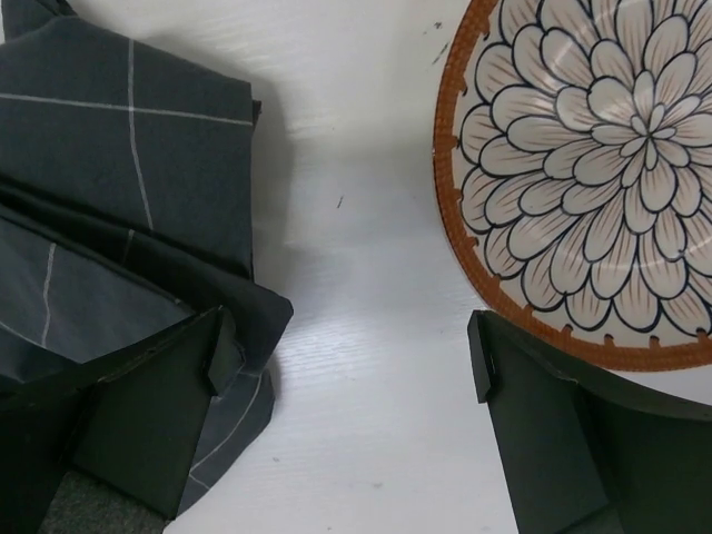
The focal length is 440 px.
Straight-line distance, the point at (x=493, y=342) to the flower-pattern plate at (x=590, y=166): 124 millimetres.
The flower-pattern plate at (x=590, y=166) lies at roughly 206 millimetres from the camera.
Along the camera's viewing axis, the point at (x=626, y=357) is 202 millimetres out.
